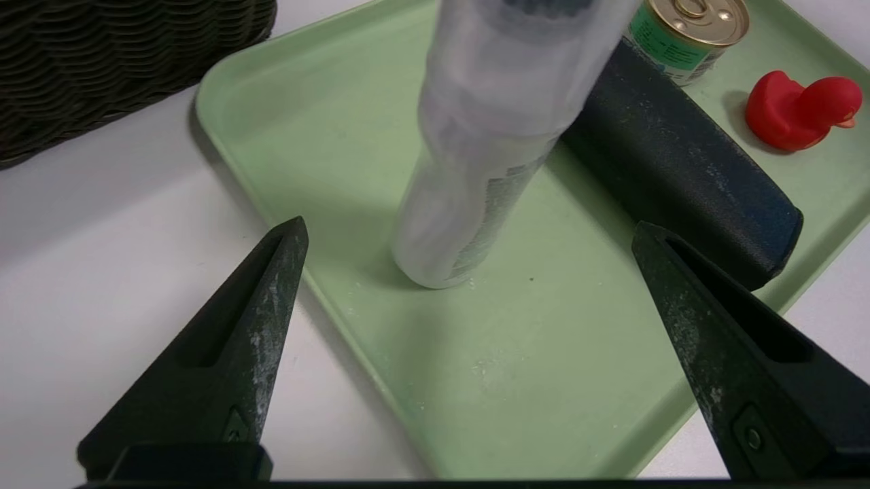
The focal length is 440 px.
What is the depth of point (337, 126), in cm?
23.0
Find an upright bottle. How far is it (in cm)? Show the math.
Pixel: (476, 170)
Edge pixels: (422, 83), (549, 153)
Size in pixels = sqrt((549 - 422)**2 + (153 - 83)**2) = 145 px
Real size ~ 3.6 cm
Distance from the camera = focal length * real size / size in pixels = 440 * 3.6 / 145 = 10.9 cm
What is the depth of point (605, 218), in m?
0.23
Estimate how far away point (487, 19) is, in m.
0.08
